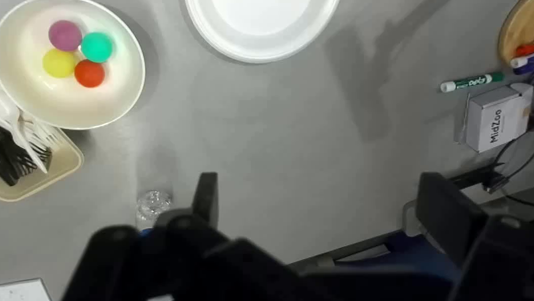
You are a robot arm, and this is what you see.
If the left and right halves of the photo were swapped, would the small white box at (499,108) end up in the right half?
no
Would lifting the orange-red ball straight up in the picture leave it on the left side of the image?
yes
